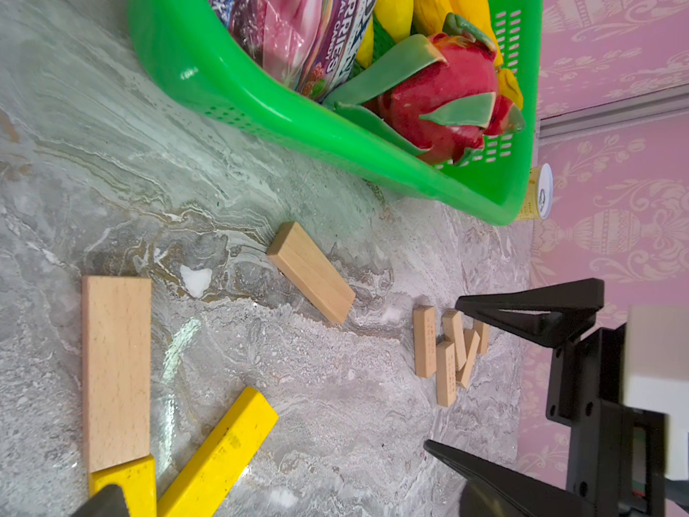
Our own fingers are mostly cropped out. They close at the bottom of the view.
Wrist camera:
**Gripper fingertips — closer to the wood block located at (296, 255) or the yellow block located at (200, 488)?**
The yellow block.

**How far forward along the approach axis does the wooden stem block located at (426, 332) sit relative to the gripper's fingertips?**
Approx. 27.2 cm.

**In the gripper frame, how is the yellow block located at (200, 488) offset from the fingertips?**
5.6 cm to the left; 10.0 cm down; 7.6 cm forward.

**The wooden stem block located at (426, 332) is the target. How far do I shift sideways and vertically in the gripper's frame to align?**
15.0 cm to the right; 11.6 cm down.

